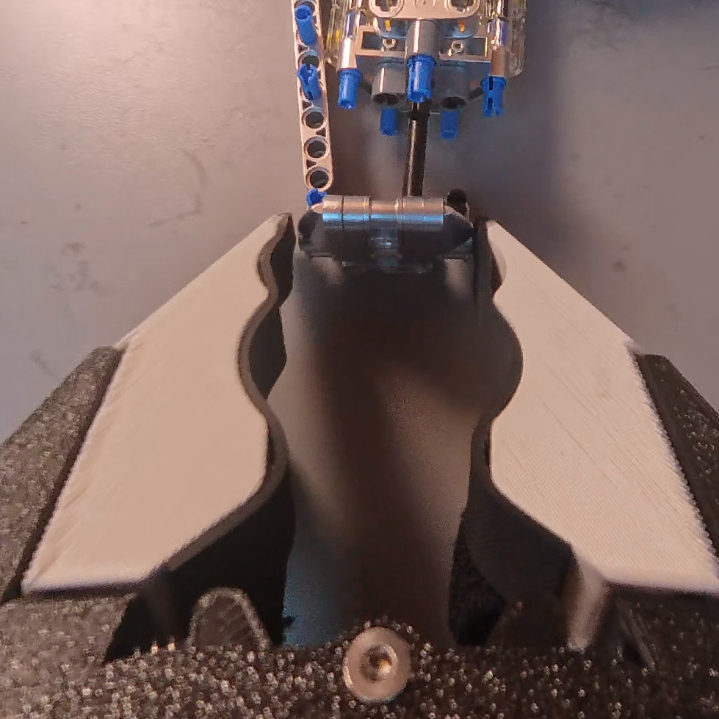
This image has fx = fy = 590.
<question>Which object lies further away from the lens, point (193, 264) or point (593, 544)?
[A] point (193, 264)
[B] point (593, 544)</question>
<answer>A</answer>
<question>Please tell me the depth of point (2, 410) as seen from the camera.
[A] 15.9 centimeters
[B] 8.9 centimeters</question>
<answer>A</answer>
<question>Can you measure point (315, 186) to point (593, 544)?
[A] 23.1 centimeters
[B] 10.8 centimeters</question>
<answer>B</answer>
<question>From the camera, how far is point (28, 233)?
[A] 41.3 centimeters
[B] 25.9 centimeters
[C] 16.3 centimeters</question>
<answer>C</answer>
<question>Check if point (315, 186) is closer to camera than point (590, 465).
[A] Yes
[B] No</question>
<answer>B</answer>
<question>What's the length of the vector from point (2, 410) to point (193, 264)?
[A] 4.0 centimeters
[B] 6.0 centimeters
[C] 2.7 centimeters</question>
<answer>B</answer>
<question>Camera distance of point (36, 113)?
[A] 8.2 centimeters
[B] 4.0 centimeters
[C] 33.7 centimeters
[D] 16.6 centimeters</question>
<answer>D</answer>
